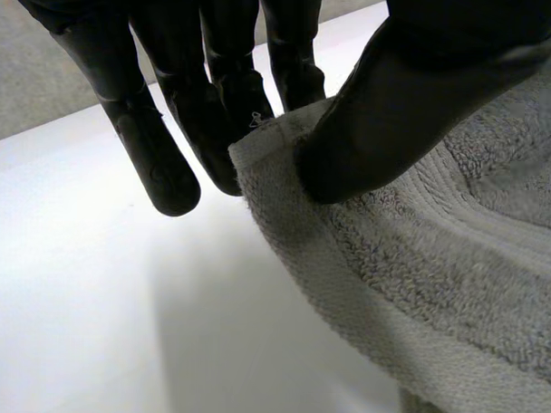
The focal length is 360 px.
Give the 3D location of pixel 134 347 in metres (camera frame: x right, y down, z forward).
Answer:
(-0.076, 0.077, 0.192)

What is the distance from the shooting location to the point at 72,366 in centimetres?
19.2

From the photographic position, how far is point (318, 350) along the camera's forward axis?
17.0cm

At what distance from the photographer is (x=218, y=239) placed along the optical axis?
244 mm

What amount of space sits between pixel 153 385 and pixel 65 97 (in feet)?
1.84

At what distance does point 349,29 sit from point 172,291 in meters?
0.55

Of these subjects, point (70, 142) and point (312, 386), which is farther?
point (70, 142)

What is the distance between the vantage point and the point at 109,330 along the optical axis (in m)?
0.21

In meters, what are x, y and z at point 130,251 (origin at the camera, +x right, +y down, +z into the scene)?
(-0.105, 0.032, 0.256)

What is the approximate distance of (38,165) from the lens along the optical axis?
1.423ft

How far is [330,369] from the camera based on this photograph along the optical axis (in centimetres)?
16.2

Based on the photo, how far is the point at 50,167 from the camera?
42.1cm

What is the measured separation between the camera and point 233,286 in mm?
210

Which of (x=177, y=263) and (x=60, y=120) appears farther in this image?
(x=60, y=120)

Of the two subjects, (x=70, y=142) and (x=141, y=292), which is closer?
(x=141, y=292)

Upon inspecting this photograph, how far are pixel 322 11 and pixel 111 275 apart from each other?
625 millimetres

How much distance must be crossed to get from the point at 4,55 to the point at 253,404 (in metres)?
0.62

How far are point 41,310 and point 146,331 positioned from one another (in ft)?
0.29

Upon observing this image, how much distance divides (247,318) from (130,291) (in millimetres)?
84

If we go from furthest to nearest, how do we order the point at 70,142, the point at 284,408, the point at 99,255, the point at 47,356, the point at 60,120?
the point at 60,120 → the point at 70,142 → the point at 99,255 → the point at 47,356 → the point at 284,408

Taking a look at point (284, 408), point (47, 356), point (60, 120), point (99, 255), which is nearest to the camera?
point (284, 408)

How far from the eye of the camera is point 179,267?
231 millimetres

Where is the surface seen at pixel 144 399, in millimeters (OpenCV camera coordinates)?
(-62, 92, 169)
